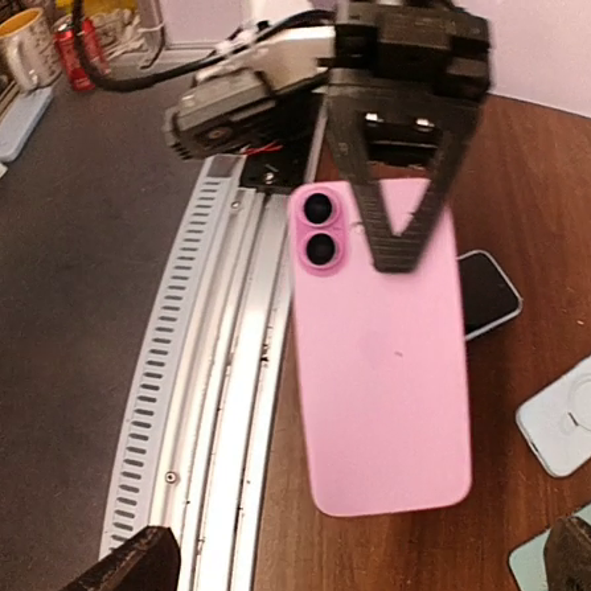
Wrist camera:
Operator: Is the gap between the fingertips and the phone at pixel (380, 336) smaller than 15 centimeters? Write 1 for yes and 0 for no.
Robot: 1
